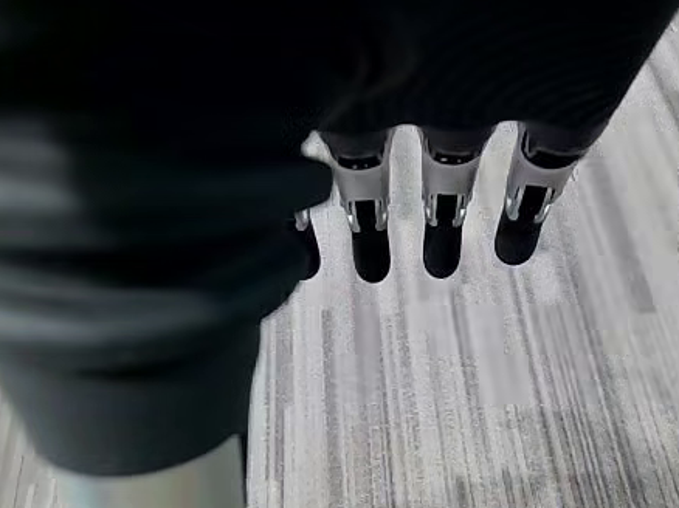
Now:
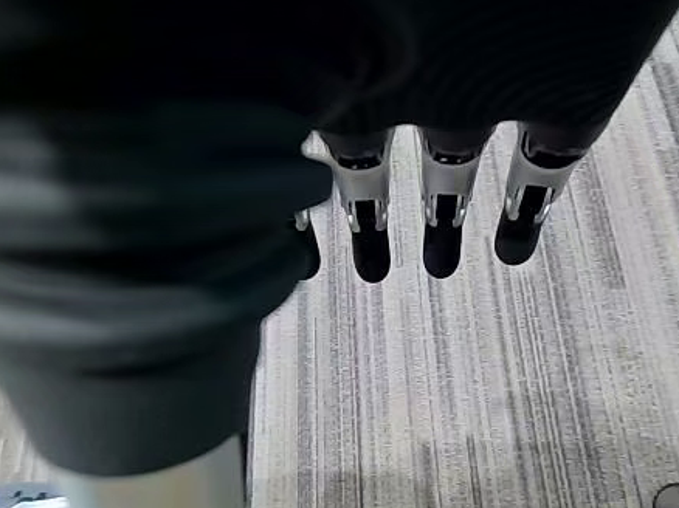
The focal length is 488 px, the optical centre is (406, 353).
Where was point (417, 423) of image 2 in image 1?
[450, 456]
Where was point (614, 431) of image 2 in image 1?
[657, 460]
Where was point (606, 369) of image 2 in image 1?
[643, 395]
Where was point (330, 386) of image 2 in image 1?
[359, 422]
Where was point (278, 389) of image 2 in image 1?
[306, 427]
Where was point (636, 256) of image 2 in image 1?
[665, 280]
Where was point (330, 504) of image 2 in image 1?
out of view
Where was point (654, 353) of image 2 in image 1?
out of view
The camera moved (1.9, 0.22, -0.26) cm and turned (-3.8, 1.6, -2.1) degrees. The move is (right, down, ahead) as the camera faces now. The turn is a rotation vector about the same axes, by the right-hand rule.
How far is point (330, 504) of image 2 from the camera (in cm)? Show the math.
Same point in image 1: out of view, so can't triangulate
Estimated depth ≈ 62.3 cm
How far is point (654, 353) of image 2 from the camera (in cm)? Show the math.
Same point in image 1: out of view, so can't triangulate
Estimated depth ≈ 54.8 cm
